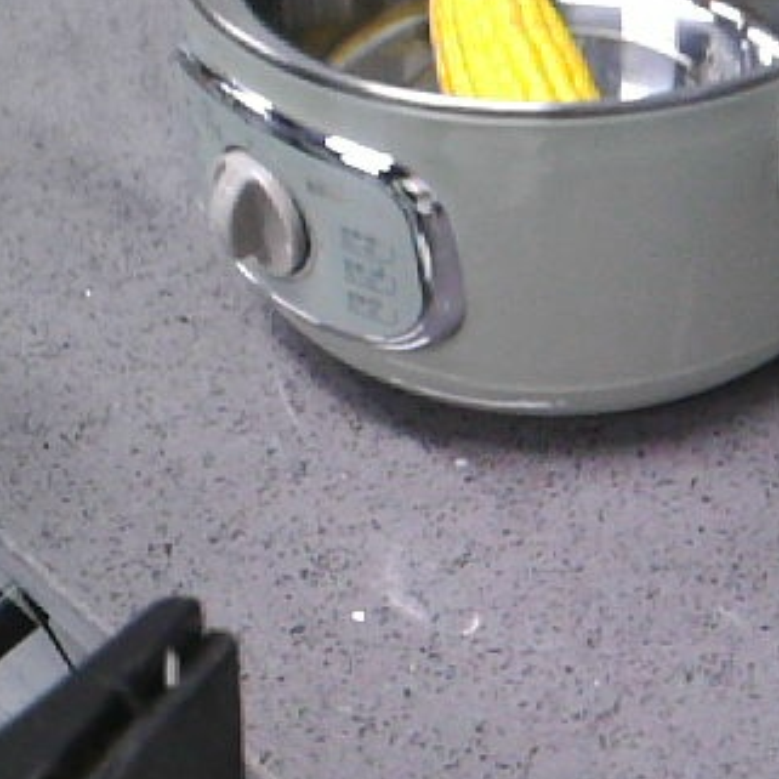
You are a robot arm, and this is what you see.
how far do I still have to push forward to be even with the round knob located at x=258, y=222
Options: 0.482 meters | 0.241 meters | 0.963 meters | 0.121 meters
0.241 meters
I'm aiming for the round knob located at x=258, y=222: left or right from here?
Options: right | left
left
